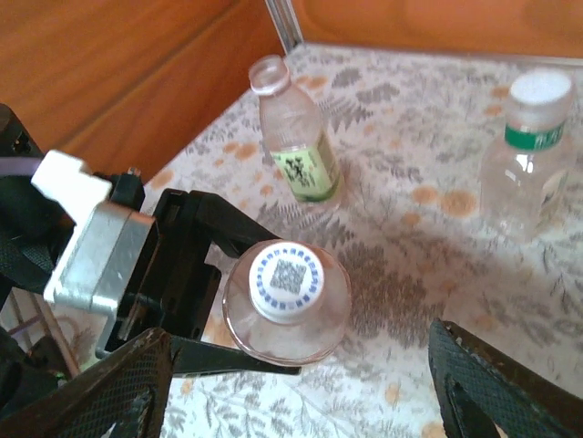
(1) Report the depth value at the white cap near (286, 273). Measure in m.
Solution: approx. 0.133 metres
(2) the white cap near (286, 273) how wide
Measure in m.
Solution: approx. 0.028 metres
